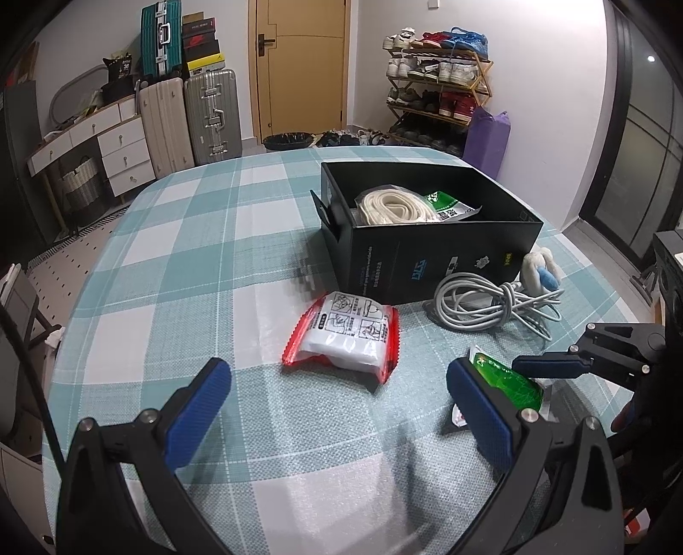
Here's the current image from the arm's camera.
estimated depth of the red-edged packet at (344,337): 15 cm
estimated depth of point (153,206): 33 cm
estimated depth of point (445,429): 13 cm
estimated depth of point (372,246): 16 cm
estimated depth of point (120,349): 15 cm
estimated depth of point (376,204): 23 cm
